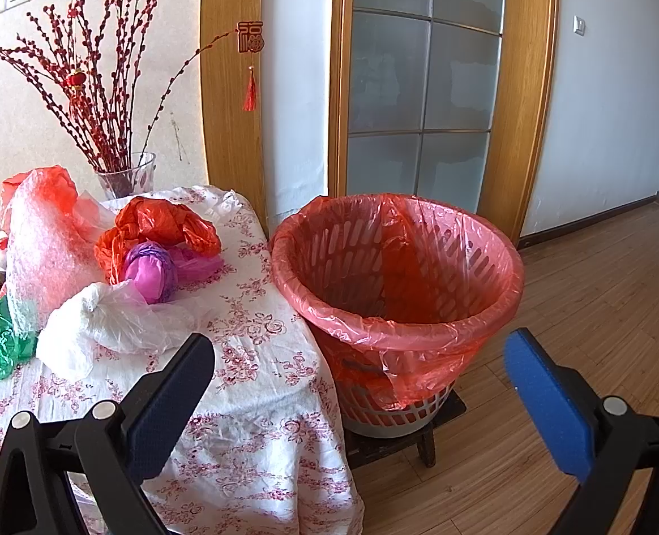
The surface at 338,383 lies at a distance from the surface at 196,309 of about 6.2 in.
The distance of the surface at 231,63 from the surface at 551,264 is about 66.5 in.
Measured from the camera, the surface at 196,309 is 12.5 in away.
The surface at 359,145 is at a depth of 54.4 in.
